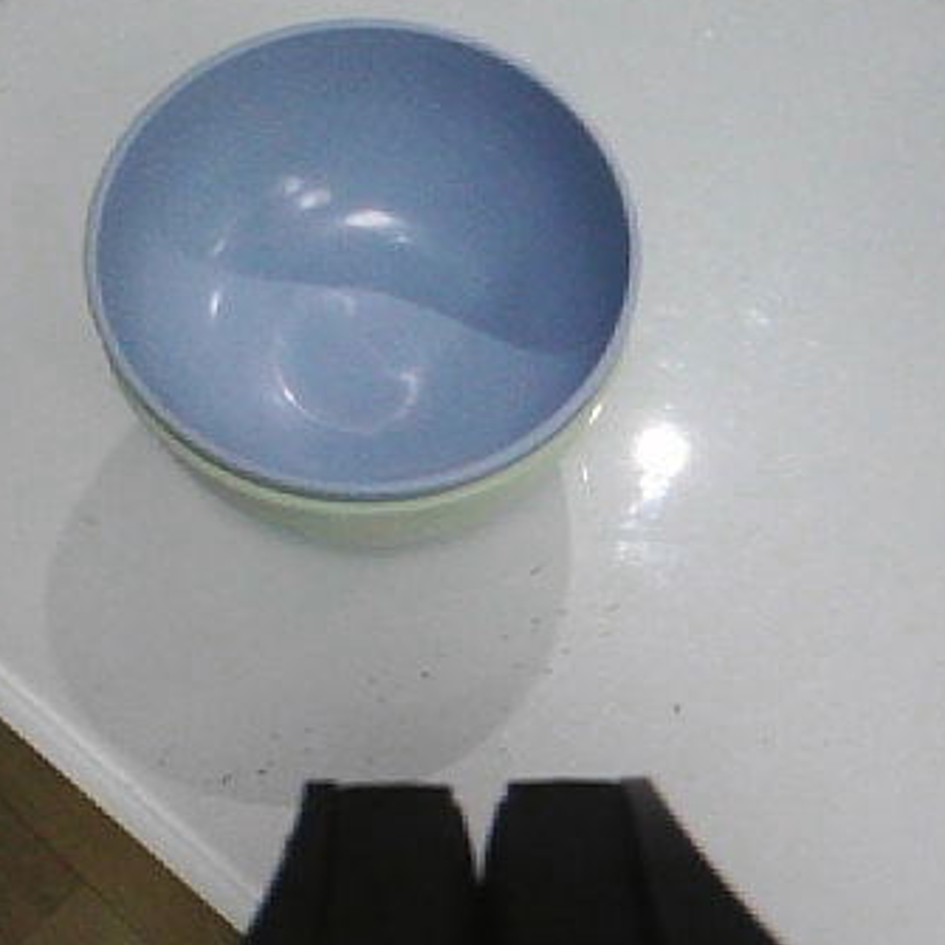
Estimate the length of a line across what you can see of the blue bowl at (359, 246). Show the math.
True span ~ 13.4 cm
Edges: (88, 263), (633, 263)
Span in the image = 633 - 88 = 545 px
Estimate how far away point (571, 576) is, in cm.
37.9
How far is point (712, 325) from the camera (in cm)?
42.2
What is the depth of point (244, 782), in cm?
34.9
